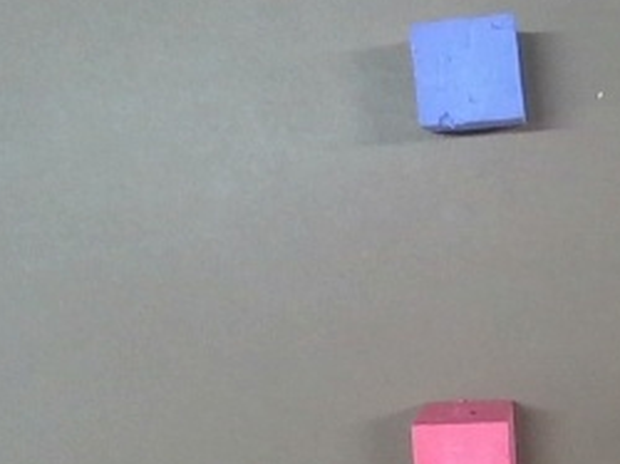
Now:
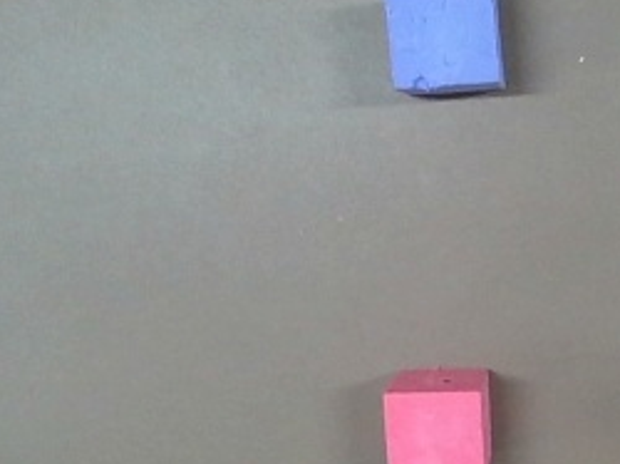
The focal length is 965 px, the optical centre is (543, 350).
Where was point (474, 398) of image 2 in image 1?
[501, 429]
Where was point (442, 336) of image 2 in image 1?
[467, 368]
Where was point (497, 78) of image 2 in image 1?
[519, 114]
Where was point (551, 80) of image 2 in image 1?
[572, 116]
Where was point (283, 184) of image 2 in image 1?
[309, 221]
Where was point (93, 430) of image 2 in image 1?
out of view
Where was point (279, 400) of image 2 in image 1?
[305, 435]
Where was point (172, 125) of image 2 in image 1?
[199, 165]
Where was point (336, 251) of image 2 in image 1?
[361, 286]
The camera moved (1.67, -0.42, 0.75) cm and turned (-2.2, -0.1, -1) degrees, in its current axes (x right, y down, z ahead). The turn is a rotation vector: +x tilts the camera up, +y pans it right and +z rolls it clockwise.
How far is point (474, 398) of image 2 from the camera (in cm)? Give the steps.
Match in image 1: (501, 429)
Lens distortion: small
Without the rotation = (501, 429) rotated by (2.2, 0.1, 1) degrees = (502, 391)
Shift in x = 502 - 474 = 28 px
Pixels from centre = 502 - 543 = -41 px
Depth = (focal length * move right - pixels from centre * move ahead) / shift = (965 * 1.67 - (-41) * 0.75) / 28 = (1611.55 - (-30.75)) / 28 = 1642.3 / 28 = 58.7 cm
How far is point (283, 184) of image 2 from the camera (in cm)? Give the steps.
Match in image 1: (309, 221)
Lens distortion: small
Without the rotation = (309, 221) rotated by (2.2, 0.1, 1) degrees = (312, 179)
Shift in x = 312 - 283 = 29 px
Pixels from centre = 312 - 543 = -231 px
Depth = (focal length * move right - pixels from centre * move ahead) / shift = (965 * 1.67 - (-231) * 0.75) / 29 = (1611.55 - (-173.25)) / 29 = 1784.8 / 29 = 61.5 cm
